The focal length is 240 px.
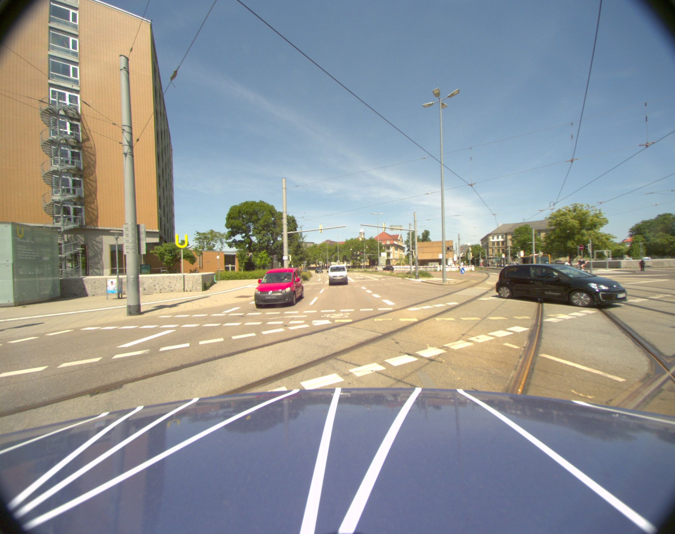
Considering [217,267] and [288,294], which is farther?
[217,267]

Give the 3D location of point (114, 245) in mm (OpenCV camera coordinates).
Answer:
(-30921, -3297, 32656)

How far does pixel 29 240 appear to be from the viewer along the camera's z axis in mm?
12692

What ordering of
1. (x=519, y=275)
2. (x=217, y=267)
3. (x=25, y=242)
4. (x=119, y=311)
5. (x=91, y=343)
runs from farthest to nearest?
(x=217, y=267) > (x=25, y=242) > (x=119, y=311) > (x=519, y=275) > (x=91, y=343)

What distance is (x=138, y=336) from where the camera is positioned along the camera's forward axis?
6881 mm

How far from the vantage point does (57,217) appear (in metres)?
29.0

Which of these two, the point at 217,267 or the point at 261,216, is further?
the point at 261,216

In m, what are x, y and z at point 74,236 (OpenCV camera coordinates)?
(-34.13, -4.26, 30.66)

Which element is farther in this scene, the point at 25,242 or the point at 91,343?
the point at 25,242

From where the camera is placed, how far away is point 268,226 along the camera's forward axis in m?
65.8

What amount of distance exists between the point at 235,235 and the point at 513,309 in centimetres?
6655

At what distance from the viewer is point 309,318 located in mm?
8247

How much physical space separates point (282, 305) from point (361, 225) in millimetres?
16543

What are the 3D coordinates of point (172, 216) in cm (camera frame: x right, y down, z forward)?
(-4505, -1443, 6424)

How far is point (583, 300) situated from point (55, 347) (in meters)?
15.4

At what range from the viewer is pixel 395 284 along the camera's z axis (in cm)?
2005

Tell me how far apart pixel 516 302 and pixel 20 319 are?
19.7 metres

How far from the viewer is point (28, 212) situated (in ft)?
93.2

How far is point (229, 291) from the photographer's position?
1949cm

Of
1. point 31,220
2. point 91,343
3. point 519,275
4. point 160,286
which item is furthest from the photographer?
point 31,220

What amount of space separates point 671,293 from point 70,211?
53.4 m

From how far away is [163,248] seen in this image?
34.2 meters

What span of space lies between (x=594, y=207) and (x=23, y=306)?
120840 millimetres
